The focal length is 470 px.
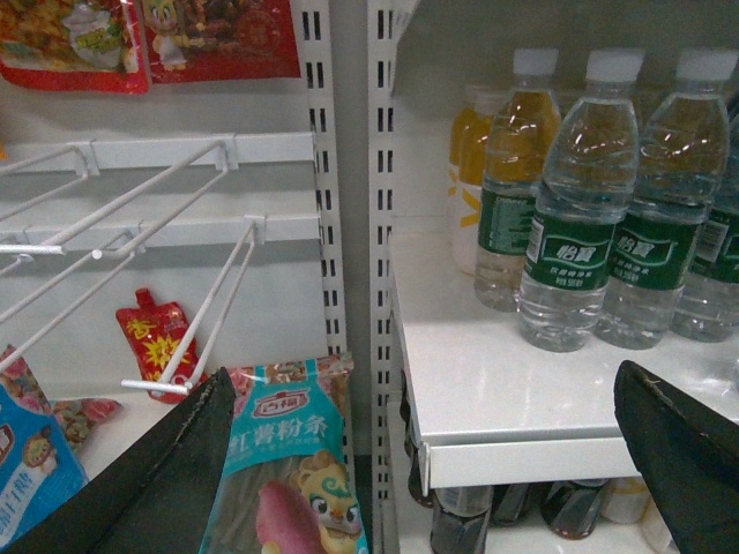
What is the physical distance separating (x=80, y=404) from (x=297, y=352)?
0.29 metres

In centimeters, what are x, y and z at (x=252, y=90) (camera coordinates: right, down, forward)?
(-13.9, -21.9, 50.5)

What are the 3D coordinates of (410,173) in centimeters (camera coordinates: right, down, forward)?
(3.7, -14.3, 57.0)

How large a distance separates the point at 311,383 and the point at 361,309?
0.420 feet

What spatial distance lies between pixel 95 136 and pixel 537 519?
0.67 metres

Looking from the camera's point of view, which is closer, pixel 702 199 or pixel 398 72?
pixel 702 199

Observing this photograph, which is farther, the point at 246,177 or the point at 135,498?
the point at 246,177

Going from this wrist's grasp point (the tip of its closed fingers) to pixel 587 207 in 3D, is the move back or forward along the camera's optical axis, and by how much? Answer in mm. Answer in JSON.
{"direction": "forward", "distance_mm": 225}

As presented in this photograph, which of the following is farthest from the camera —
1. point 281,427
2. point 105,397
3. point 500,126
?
point 105,397

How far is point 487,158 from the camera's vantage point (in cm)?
39.1

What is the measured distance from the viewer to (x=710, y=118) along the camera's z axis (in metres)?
0.32

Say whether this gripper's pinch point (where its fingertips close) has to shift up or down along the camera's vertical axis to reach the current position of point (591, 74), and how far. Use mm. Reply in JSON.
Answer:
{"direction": "up", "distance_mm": 167}

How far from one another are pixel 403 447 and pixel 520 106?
19.49 inches

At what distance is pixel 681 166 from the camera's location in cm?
32.2

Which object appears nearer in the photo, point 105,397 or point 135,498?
point 135,498

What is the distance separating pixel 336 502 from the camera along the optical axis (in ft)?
1.60

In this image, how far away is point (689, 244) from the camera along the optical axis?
34.0 centimetres

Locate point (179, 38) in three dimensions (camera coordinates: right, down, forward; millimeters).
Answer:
(-189, -239, 436)

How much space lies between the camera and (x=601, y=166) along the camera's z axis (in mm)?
315

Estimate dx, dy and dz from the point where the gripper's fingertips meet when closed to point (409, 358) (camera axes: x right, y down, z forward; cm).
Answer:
(1.5, 3.3, 28.5)

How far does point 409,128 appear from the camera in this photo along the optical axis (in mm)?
543

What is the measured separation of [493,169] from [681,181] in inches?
5.34

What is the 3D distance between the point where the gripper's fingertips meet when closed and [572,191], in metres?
0.27

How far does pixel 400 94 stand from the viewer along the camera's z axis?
52.3 cm

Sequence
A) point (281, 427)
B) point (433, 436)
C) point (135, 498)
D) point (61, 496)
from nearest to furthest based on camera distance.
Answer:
point (135, 498), point (433, 436), point (61, 496), point (281, 427)

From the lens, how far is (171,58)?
449 mm

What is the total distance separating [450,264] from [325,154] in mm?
203
